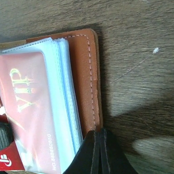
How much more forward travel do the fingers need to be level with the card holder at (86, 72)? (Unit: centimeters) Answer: about 1.2 cm
